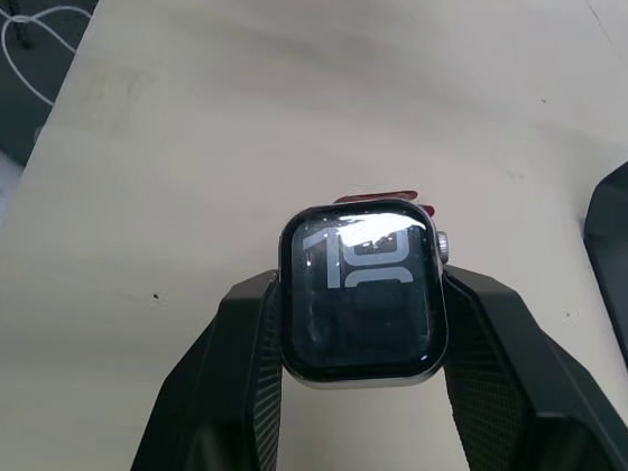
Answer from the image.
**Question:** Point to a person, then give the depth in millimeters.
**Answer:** The camera can't see the person from here.

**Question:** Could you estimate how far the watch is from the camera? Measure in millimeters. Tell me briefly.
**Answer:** Looks like 88 mm.

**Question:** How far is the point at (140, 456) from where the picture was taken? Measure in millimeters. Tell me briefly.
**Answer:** About 56 mm from the camera.

